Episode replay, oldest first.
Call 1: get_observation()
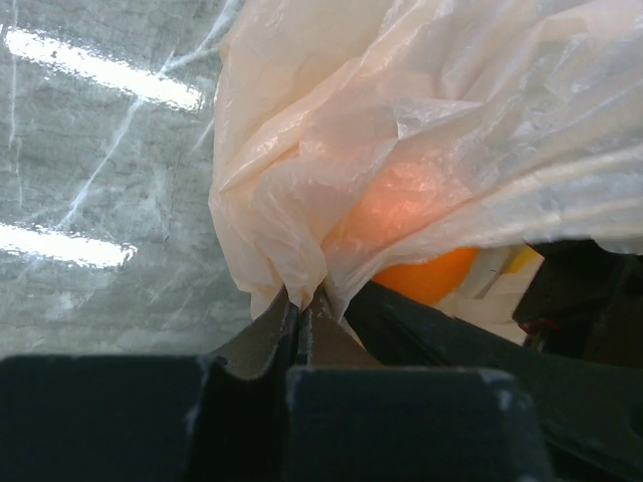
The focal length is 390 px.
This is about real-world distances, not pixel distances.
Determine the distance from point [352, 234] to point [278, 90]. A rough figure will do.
8 cm.

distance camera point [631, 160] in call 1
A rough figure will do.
12 cm.

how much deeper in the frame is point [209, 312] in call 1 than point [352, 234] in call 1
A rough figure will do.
6 cm.

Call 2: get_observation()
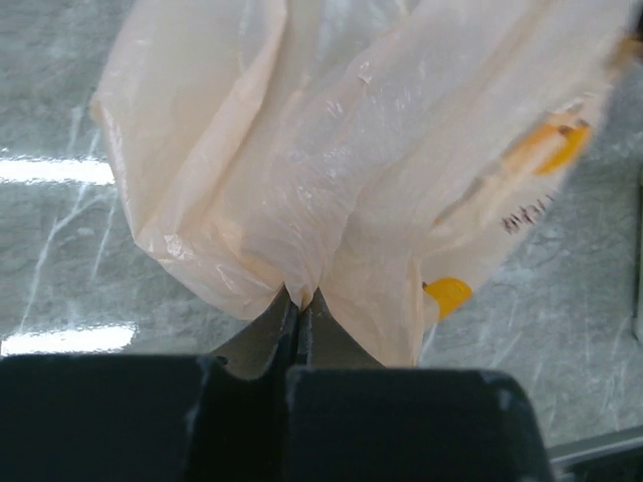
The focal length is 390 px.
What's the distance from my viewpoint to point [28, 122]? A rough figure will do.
23 cm.

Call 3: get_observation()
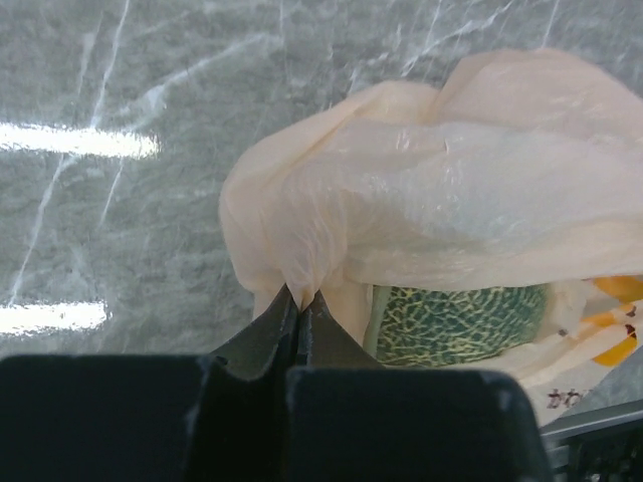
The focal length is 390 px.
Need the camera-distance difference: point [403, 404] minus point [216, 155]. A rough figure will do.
-22 cm.

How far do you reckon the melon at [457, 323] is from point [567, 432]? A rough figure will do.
31 cm.

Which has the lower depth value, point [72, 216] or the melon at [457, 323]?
The melon at [457, 323].

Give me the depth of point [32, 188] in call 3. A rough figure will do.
22 cm.

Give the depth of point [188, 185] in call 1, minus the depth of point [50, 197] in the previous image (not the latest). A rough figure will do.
-5 cm.

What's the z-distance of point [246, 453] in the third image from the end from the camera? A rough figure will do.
6 cm.

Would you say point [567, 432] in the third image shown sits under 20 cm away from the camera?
No.

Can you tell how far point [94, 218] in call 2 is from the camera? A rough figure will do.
25 cm.

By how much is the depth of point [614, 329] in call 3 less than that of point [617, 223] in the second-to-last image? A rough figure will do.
19 cm.

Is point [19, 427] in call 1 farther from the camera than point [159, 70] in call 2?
No.

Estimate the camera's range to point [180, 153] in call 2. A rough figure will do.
24 cm.

